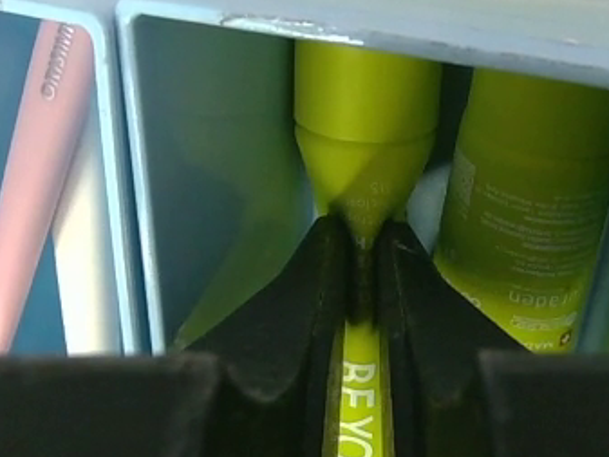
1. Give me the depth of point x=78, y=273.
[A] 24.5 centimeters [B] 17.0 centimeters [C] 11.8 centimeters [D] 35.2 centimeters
B
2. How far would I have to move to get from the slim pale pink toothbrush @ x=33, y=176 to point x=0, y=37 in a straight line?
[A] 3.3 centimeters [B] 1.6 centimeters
A
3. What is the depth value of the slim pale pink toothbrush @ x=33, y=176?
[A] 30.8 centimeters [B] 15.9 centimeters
B
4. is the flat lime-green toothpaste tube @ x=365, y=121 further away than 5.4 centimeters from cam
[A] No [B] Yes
B
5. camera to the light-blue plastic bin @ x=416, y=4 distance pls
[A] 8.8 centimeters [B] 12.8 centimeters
A
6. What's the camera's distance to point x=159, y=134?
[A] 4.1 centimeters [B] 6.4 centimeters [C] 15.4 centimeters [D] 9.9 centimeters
D
